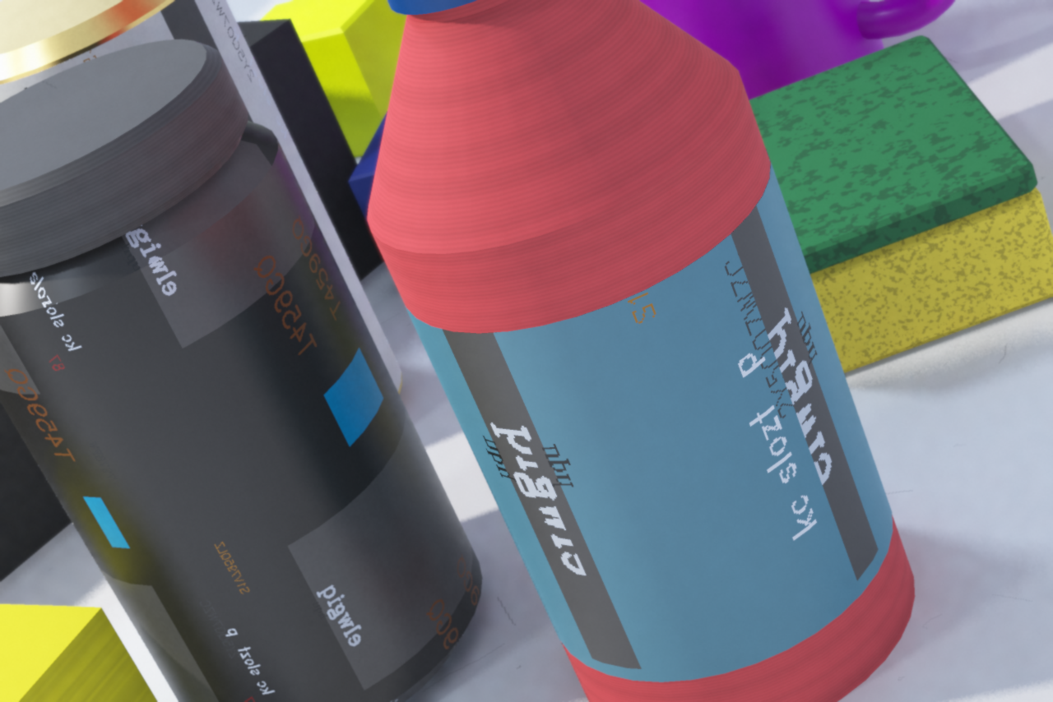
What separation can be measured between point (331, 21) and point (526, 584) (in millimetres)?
279

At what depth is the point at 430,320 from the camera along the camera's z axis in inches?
11.99

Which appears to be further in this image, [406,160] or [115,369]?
[115,369]

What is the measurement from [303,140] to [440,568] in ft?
0.641

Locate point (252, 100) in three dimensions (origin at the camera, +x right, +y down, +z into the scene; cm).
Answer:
(-6.1, -5.6, 43.4)

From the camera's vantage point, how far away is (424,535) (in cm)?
36.7

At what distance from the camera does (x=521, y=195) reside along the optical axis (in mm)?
284

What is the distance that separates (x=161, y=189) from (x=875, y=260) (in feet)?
0.511

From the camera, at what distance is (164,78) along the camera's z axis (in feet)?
1.102

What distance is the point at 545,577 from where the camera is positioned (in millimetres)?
329

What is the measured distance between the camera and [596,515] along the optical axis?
31.0 centimetres

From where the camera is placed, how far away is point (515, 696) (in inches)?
14.29

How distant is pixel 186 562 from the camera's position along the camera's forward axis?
1.136ft

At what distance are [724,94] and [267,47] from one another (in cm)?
25.0

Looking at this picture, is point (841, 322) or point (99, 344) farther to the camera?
point (841, 322)

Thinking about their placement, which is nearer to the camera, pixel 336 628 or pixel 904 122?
pixel 336 628

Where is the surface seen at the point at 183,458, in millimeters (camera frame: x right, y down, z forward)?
(-59, 19, 335)

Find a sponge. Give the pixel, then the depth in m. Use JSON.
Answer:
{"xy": [905, 200], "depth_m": 0.402}
